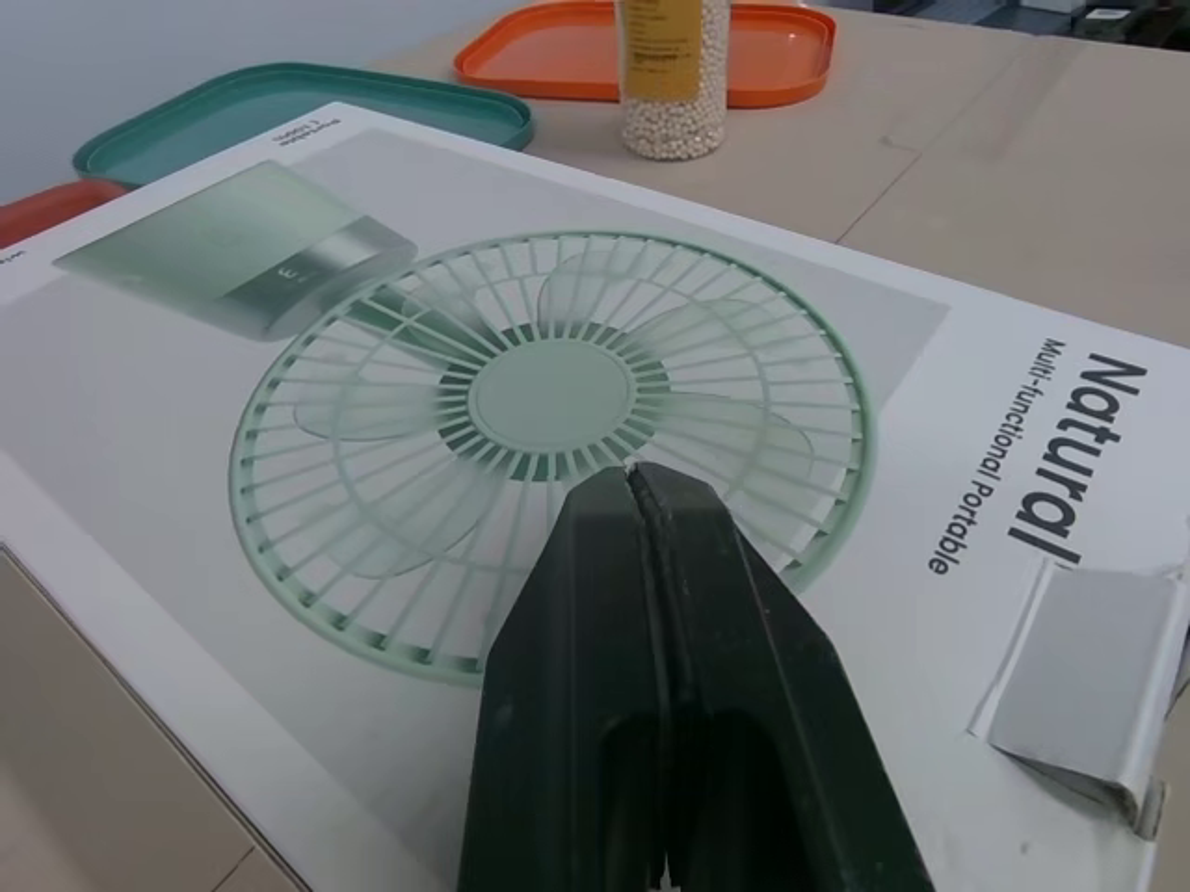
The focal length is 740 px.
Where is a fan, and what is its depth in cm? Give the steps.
Location: (415, 437)
Edges: (238, 533), (846, 353)
Apparent span = sqrt((846 - 238)**2 + (533 - 353)**2) = 634 px
Actual span ~ 10.9 cm
Depth = focal length * actual span / apparent span = 740 * 10.9 / 634 = 12.7 cm
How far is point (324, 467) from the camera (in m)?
0.12
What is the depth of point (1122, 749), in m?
0.08
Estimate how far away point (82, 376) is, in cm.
14.4
